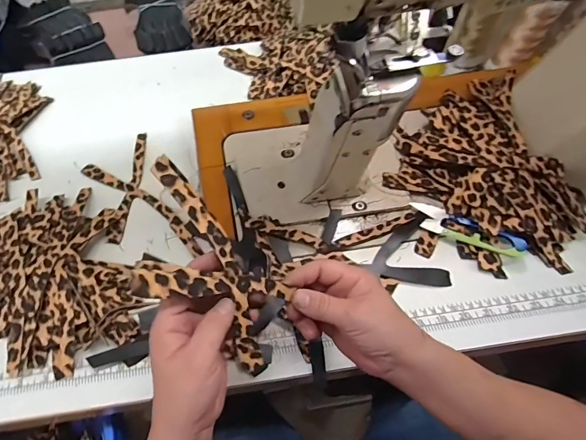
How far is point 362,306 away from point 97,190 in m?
0.36

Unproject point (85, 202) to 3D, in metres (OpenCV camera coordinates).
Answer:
(-0.254, -0.021, 0.449)

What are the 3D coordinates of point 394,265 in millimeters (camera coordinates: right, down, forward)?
(109, 53, 456)

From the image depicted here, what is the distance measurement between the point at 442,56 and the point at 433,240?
210mm

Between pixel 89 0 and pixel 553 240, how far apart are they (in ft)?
3.08

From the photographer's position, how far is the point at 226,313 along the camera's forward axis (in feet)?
0.94

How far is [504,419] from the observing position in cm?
32.2

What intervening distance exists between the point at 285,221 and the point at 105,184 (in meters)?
0.24

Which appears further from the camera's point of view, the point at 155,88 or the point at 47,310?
the point at 155,88

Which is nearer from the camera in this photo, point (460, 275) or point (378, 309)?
point (378, 309)

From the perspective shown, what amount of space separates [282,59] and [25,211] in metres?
0.41

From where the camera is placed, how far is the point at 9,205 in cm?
45.3

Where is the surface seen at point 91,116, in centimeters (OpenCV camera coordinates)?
(-30.0, -15.4, 55.4)

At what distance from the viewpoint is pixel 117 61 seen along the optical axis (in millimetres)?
636

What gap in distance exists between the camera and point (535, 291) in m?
0.46

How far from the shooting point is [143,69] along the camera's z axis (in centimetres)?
62.2

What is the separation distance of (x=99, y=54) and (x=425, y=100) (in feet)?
1.87

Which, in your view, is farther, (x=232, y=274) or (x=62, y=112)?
(x=62, y=112)

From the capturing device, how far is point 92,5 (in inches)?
32.26

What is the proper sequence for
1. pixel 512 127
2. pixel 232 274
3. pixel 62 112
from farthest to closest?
1. pixel 62 112
2. pixel 512 127
3. pixel 232 274

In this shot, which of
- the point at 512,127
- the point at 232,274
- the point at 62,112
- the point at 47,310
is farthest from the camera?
the point at 62,112

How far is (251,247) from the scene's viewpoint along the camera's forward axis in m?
0.44

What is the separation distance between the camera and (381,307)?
1.041 feet
